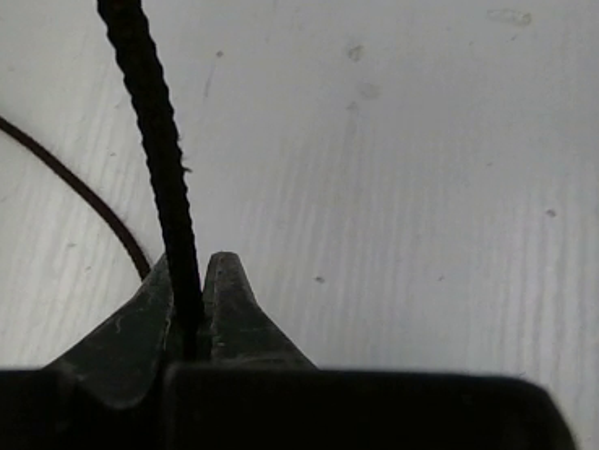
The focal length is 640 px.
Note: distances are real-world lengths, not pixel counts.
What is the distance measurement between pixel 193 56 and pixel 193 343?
15.8 centimetres

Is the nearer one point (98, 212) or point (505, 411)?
point (505, 411)

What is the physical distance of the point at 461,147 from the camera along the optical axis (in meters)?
0.207

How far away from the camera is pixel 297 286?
0.661 feet

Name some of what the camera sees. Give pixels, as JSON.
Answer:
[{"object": "cable", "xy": [125, 28]}]

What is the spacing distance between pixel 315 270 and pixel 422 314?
0.034 meters

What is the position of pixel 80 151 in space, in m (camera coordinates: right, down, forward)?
(-0.079, -0.026, 0.223)

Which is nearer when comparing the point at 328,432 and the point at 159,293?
the point at 328,432

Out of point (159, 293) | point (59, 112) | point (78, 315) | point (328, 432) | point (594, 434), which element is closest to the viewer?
point (328, 432)

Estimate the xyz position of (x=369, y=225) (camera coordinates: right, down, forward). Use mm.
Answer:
(21, 0, 204)

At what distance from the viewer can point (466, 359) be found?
7.52 inches

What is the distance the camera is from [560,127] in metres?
0.206

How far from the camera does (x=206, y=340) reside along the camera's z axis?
0.091 meters

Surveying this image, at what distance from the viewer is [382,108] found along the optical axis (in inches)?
8.43

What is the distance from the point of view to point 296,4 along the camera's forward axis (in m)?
0.228

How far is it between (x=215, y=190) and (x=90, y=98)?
0.062 meters

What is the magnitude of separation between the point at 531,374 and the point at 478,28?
0.366ft

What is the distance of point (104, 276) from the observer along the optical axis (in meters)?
0.209
